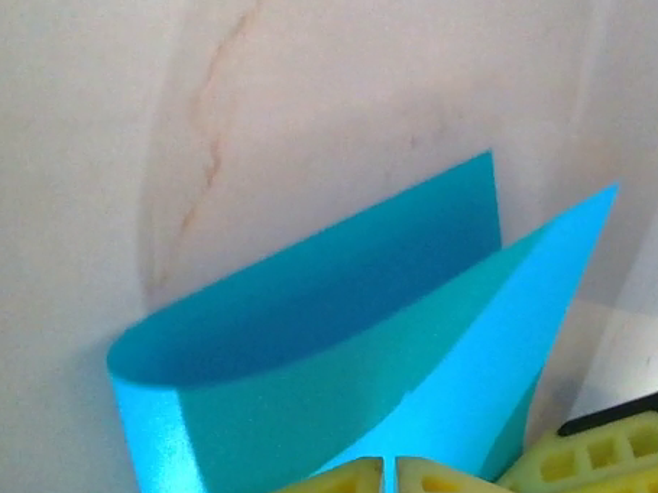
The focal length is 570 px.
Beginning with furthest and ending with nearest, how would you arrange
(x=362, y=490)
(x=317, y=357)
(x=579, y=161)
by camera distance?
(x=579, y=161)
(x=317, y=357)
(x=362, y=490)

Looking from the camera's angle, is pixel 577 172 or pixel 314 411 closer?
pixel 314 411

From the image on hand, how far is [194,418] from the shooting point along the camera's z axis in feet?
0.291

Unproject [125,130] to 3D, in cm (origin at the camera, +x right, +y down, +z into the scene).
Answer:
(-2.6, -1.5, 7.7)

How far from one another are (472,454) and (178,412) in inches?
3.37

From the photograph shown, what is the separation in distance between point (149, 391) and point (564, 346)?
0.131 metres

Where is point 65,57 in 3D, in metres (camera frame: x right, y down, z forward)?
(-0.031, -0.023, 0.072)

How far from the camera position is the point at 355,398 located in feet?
0.364

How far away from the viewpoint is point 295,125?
0.309 ft

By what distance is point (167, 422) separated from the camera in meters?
0.086

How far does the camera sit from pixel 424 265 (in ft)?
0.393

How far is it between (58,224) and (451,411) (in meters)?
0.096

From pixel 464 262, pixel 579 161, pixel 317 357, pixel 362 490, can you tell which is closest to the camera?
pixel 362 490

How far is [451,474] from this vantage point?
7.9 cm

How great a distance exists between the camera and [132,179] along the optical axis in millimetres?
79

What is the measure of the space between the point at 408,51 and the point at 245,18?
1.39 inches

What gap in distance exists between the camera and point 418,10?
0.108 metres

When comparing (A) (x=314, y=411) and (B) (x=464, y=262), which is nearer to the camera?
(A) (x=314, y=411)

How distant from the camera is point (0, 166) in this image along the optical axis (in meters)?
0.069

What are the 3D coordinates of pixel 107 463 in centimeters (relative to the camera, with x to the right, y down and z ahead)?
(-3.1, 3.1, 8.2)

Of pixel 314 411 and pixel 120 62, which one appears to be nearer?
pixel 120 62

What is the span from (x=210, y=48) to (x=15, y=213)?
34 mm

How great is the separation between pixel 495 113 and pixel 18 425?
0.356ft
